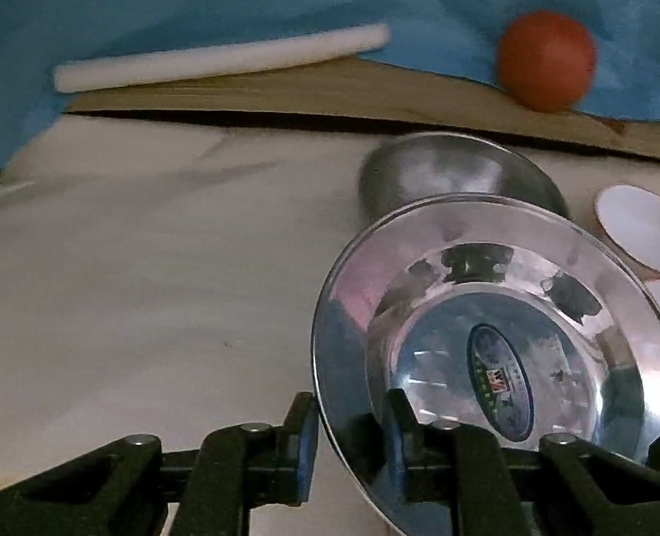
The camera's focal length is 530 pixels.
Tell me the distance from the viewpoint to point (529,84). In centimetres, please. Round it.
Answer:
31 cm
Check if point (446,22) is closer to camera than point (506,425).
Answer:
no
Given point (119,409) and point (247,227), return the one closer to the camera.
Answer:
point (119,409)
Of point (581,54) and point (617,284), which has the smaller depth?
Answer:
point (617,284)
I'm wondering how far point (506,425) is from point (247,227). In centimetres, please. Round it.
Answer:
20 cm
